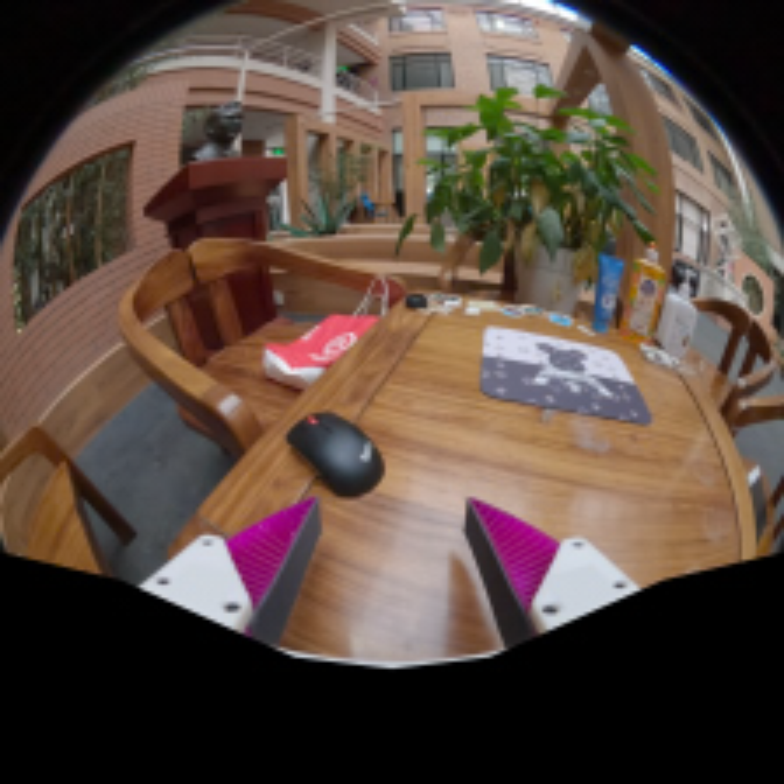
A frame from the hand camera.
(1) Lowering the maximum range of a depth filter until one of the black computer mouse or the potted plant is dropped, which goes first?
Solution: the potted plant
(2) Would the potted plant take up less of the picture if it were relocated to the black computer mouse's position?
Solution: no
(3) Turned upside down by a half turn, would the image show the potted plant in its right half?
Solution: no
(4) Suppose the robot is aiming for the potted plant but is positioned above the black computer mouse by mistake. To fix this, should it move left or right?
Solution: right
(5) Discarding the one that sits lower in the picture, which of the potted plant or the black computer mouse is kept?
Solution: the potted plant
